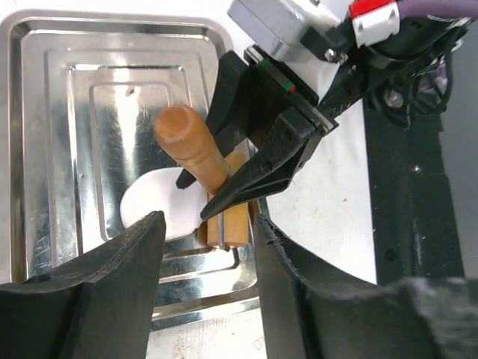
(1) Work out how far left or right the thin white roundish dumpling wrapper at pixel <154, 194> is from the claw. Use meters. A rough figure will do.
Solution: It's 0.06 m left.
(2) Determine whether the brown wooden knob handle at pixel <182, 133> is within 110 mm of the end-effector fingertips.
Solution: Yes.
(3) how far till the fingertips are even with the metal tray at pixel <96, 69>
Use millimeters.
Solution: Still 247 mm.
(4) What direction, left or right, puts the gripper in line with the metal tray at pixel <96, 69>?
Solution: That's left.
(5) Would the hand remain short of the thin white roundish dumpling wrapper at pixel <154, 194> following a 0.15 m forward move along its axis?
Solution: No.
